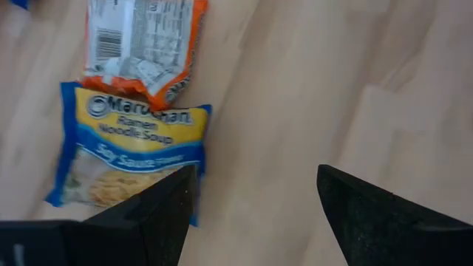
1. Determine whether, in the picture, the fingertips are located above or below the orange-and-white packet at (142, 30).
In the picture, the fingertips are below the orange-and-white packet at (142, 30).
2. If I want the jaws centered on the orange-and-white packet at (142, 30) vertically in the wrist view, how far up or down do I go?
7.2 centimetres up.
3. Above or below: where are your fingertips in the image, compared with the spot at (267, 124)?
The fingertips appear below the spot at (267, 124) in the image.
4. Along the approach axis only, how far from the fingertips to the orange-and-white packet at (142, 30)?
About 14.7 centimetres.
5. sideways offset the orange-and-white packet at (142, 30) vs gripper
About 10.1 centimetres to the left, I think.
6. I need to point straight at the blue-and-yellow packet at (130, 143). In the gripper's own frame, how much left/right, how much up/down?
Move the gripper 10.8 centimetres to the left and 2.5 centimetres down.
